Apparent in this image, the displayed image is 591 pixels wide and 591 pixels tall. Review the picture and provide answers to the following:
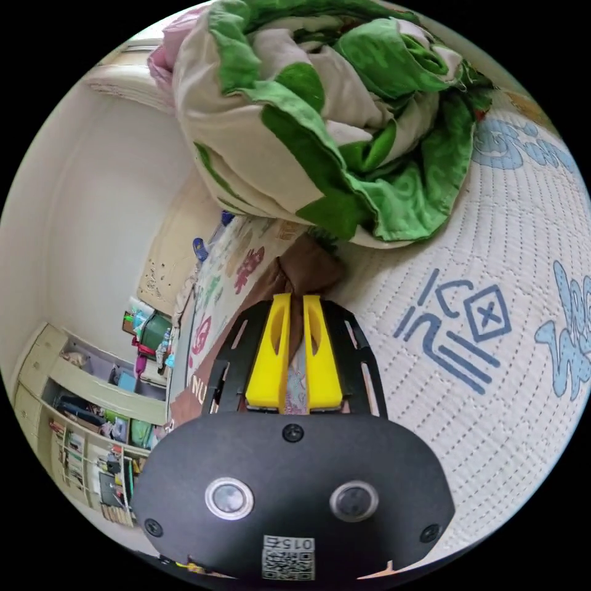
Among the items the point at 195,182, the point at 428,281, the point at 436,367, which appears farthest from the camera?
the point at 195,182

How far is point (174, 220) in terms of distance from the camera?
177.3 cm

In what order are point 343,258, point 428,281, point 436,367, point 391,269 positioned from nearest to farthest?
1. point 436,367
2. point 428,281
3. point 391,269
4. point 343,258

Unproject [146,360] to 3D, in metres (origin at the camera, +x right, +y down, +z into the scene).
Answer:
(-2.421, 0.984, 2.073)

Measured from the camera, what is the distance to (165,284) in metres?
2.013

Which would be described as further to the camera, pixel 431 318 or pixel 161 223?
pixel 161 223

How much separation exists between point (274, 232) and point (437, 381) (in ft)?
1.597

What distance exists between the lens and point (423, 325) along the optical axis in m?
0.123

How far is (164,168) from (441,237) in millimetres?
2763

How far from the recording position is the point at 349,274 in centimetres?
20.8

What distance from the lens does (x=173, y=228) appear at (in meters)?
1.807

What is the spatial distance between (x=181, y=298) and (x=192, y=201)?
1230 millimetres

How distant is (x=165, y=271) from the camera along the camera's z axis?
6.425 feet

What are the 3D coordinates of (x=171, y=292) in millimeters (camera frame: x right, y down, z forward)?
(-1758, -106, 2066)

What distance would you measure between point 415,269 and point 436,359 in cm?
8.8

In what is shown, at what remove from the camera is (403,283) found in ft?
0.496

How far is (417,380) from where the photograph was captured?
0.357 ft

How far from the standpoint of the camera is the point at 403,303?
144mm

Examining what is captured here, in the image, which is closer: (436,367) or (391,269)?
(436,367)

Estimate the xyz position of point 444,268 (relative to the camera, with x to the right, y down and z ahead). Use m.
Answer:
(0.137, -0.029, 0.123)

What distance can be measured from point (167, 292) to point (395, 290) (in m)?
2.701

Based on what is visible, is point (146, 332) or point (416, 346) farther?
point (146, 332)

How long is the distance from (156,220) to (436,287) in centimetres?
272.2
